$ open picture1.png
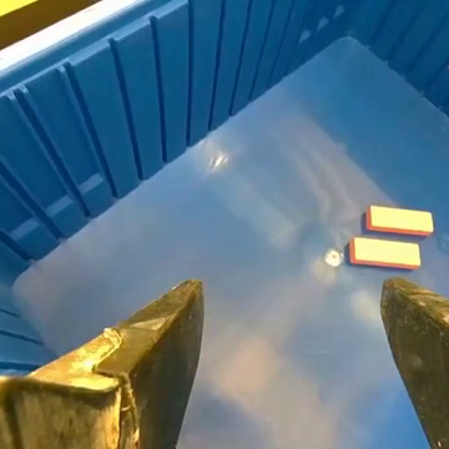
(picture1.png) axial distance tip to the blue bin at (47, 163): 15 cm
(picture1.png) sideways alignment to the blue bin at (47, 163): Left by 14 cm
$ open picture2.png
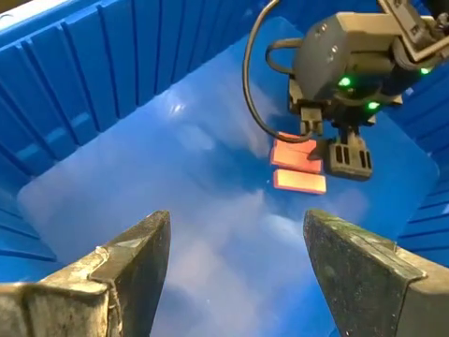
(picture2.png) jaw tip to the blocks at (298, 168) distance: 25 cm
